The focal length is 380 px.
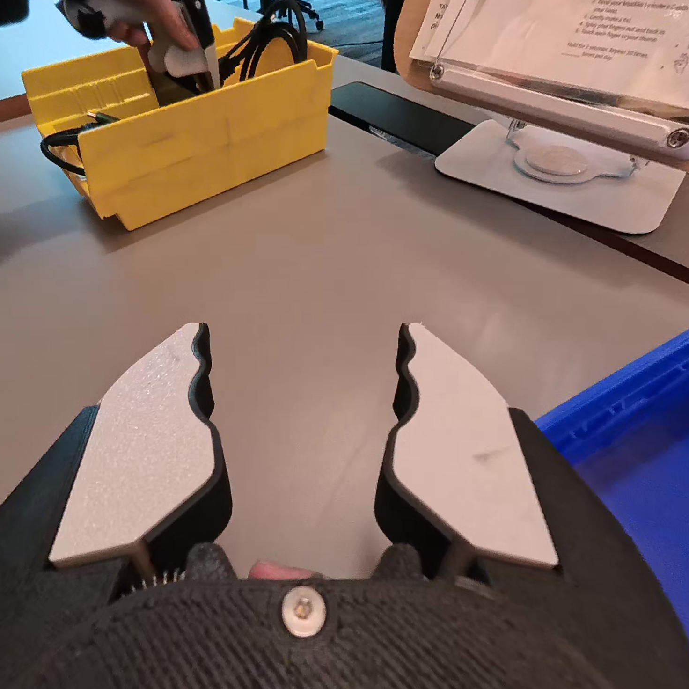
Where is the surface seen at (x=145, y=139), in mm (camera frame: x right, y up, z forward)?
(-181, 185, 323)

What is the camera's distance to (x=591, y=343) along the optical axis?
30.3cm

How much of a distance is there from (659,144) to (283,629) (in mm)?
365

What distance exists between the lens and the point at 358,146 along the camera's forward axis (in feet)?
1.615

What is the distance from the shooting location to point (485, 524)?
2.65 inches

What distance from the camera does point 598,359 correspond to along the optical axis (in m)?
0.294

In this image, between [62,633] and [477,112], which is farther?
[477,112]

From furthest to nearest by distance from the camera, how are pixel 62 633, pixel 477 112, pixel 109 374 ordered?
pixel 477 112 > pixel 109 374 > pixel 62 633

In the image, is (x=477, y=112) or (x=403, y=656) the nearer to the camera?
(x=403, y=656)

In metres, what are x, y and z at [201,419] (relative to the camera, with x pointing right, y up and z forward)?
(-0.033, -0.017, 0.082)

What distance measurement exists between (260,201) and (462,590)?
42.1 cm

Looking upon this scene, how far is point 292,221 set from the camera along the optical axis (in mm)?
391

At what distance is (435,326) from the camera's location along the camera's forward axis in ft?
1.011

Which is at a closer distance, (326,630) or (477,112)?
(326,630)

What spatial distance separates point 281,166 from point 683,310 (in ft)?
1.349

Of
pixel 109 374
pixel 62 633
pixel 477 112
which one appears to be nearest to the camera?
pixel 62 633

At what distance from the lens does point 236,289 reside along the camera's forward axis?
0.327m

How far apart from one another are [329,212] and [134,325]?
22.7 centimetres

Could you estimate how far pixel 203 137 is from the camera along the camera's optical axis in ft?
1.184

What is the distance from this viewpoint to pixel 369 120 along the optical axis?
0.535 metres

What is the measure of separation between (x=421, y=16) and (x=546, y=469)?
44.1 cm

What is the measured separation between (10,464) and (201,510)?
0.824 ft

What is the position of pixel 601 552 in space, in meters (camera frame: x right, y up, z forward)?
(0.040, -0.033, 0.065)
